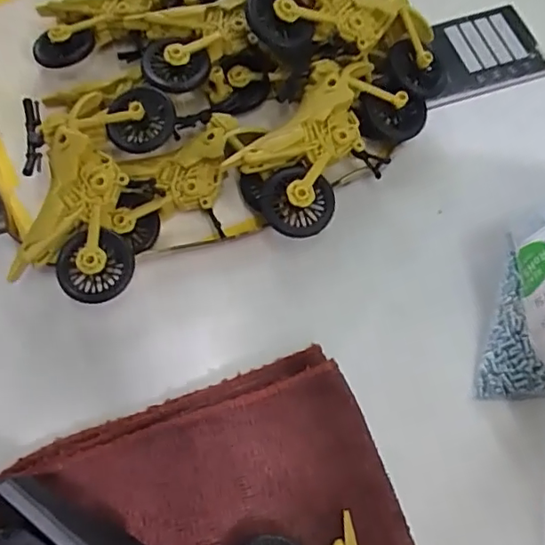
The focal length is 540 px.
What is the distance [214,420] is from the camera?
0.262m

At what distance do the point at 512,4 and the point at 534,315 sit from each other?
0.249 m

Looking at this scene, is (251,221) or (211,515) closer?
(211,515)

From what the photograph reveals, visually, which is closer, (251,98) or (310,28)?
(310,28)

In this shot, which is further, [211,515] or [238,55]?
[238,55]

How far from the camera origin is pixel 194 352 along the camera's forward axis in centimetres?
28.2

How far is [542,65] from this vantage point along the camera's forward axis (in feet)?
1.155

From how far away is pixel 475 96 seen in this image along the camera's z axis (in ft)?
1.134

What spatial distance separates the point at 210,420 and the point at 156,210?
11.6 centimetres

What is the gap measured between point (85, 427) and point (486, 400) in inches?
7.86

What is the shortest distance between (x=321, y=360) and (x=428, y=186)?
0.123 meters

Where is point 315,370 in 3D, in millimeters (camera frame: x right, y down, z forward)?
(21, 48, 266)

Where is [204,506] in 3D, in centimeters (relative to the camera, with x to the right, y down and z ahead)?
(-3.2, 10.8, 25.1)

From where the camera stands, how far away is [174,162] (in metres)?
0.298

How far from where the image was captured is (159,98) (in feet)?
0.972

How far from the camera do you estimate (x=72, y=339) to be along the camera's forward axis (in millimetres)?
284

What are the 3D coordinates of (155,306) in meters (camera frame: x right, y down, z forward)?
(-0.063, 0.018, 0.290)

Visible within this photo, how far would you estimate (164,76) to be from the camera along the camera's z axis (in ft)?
0.984

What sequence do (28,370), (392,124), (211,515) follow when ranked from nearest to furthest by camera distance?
(211,515), (28,370), (392,124)

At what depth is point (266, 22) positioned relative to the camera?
29.0 centimetres

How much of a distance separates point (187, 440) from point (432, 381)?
126 millimetres

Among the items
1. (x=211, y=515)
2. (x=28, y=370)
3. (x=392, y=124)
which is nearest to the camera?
(x=211, y=515)

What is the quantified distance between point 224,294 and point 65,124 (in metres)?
0.120
